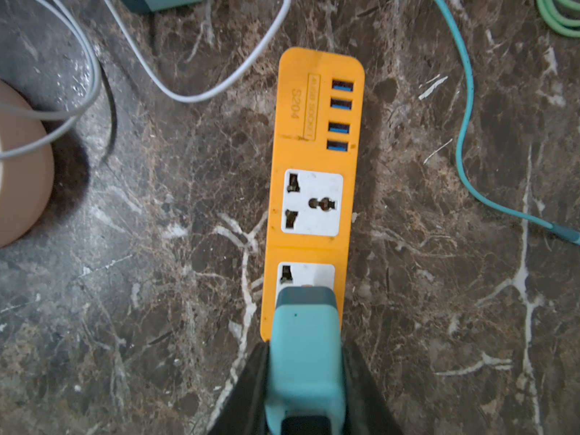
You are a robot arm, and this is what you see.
I need to know: is the orange power strip at (313,113) over 0.2 m from the camera? no
What's the depth to the light blue plug at (303,338) in m? Number only. 0.087
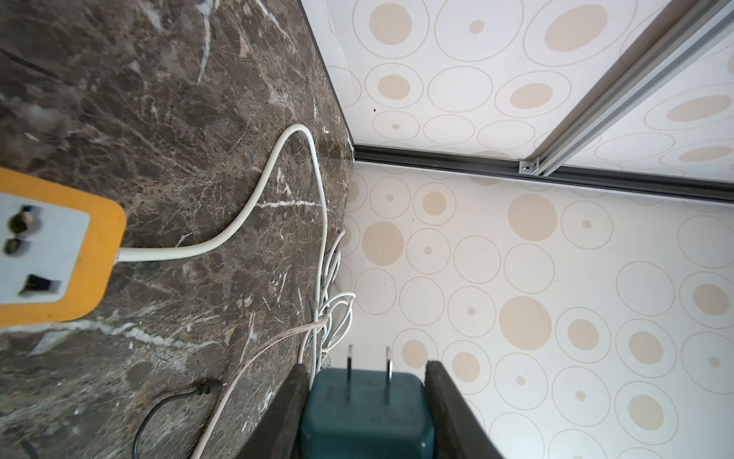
I need to know: is the teal plug at (364,410) over 0.03 m from the camera? yes
What's the depth to the point at (511,407) in m? Number only. 0.539
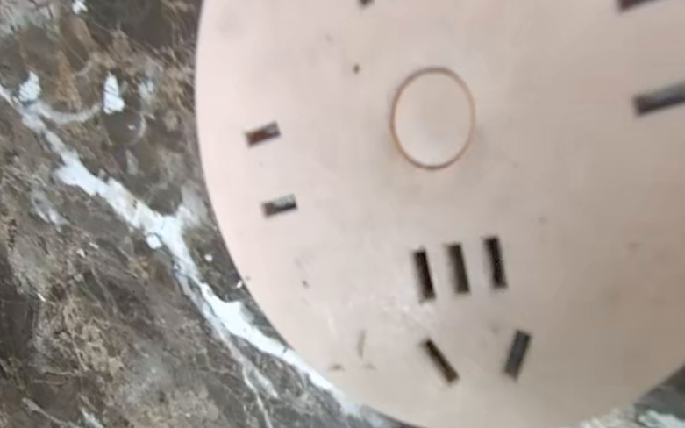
I need to know: is the point at (360,322) over 0.2 m from the camera? no
What's the depth to the point at (307,424) in m? Number only. 0.154
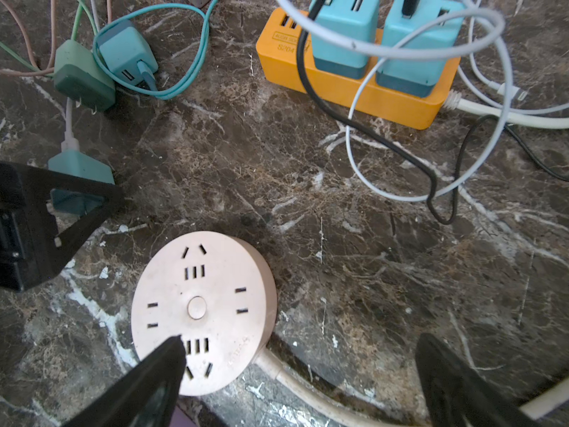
I need to know: is the round socket at (213,295) over 0.08 m from the camera? yes
What's the depth to the point at (69,375) in m? Number only. 0.212
